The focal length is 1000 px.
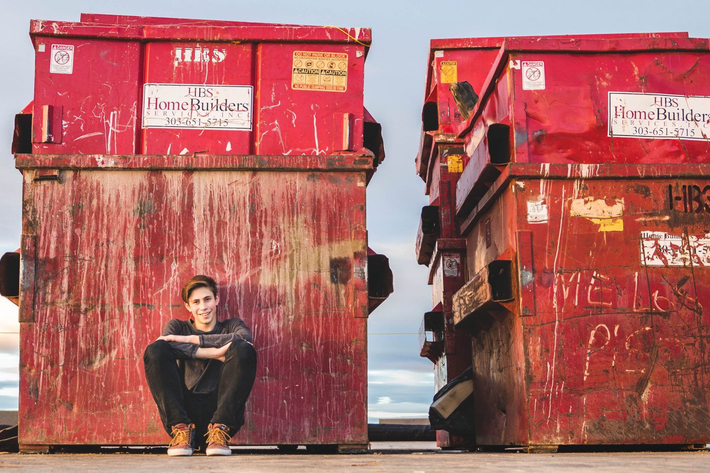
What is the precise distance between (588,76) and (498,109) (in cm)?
66

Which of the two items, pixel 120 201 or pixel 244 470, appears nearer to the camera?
pixel 244 470

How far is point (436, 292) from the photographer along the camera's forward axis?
8.91 metres

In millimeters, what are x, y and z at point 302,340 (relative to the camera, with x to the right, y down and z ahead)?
(-328, 640, 6213)

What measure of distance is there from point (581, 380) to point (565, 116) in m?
1.61

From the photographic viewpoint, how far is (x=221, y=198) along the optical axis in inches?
246

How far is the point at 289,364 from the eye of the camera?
244 inches

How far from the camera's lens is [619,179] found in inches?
246

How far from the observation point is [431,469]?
4.00m

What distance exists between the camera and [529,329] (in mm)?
6050

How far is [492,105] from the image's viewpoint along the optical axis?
276 inches

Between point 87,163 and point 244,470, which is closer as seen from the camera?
point 244,470

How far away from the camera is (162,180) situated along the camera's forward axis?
6237mm

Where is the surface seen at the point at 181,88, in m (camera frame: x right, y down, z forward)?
(-1.12, -0.96, 6.39)

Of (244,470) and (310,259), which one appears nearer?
(244,470)

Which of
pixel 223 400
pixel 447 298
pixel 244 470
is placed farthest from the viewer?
pixel 447 298

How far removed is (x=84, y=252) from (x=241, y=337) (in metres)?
1.17

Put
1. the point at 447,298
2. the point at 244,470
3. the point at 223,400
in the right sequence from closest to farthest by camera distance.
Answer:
1. the point at 244,470
2. the point at 223,400
3. the point at 447,298

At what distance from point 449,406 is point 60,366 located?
3.04 meters

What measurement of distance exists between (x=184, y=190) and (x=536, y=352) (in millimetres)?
2343

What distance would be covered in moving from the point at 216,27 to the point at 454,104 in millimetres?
2774

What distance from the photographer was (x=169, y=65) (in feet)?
21.0

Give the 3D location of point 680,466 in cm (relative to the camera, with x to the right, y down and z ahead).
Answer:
(123, 87, 399)
